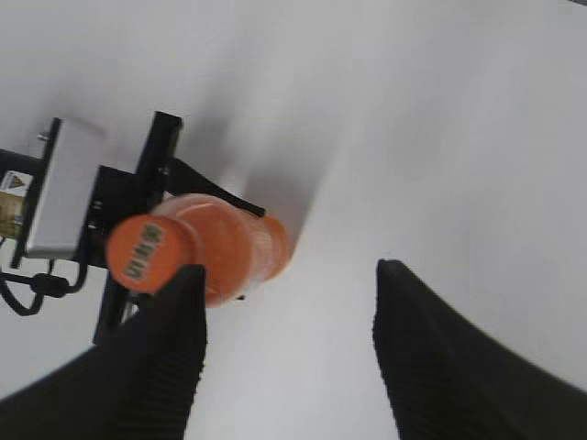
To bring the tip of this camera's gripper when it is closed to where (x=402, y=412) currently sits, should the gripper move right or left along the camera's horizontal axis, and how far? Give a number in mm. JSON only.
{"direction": "right", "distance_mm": 24}

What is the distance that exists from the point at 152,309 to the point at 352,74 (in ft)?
1.141

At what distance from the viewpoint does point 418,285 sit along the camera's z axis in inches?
4.05

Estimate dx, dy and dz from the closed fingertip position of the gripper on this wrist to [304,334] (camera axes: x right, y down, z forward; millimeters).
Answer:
(9, 85, 259)

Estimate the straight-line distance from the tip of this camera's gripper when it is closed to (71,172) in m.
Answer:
0.136

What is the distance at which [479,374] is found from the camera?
0.232 feet

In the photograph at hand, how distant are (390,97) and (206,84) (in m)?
0.167

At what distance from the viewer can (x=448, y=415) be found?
0.235 ft

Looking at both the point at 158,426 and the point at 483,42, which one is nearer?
the point at 158,426

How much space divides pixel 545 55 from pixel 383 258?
0.720 feet

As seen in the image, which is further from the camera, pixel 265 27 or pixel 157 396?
pixel 265 27

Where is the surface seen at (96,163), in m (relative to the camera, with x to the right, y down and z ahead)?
(-0.092, -0.018, 0.210)

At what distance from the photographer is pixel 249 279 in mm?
213

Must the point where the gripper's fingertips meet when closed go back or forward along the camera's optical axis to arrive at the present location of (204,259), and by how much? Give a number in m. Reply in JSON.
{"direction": "forward", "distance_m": 0.060}

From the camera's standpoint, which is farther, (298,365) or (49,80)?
(49,80)

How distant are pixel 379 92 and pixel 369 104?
1.4 centimetres

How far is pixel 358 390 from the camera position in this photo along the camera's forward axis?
14.55 inches

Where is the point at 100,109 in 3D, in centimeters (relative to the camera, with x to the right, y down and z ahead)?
(-18.4, -8.8, 42.7)

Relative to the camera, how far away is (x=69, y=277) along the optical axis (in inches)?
16.09

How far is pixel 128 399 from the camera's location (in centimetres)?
6.7

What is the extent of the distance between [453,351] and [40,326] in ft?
1.400

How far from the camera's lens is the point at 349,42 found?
406mm

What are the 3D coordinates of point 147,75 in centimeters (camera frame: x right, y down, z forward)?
(-13.9, -12.0, 42.5)

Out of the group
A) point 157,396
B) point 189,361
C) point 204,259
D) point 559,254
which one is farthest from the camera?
point 559,254

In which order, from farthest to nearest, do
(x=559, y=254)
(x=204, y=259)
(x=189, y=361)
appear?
(x=559, y=254), (x=204, y=259), (x=189, y=361)

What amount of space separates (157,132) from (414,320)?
0.234 m

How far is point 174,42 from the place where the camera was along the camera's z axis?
427 millimetres
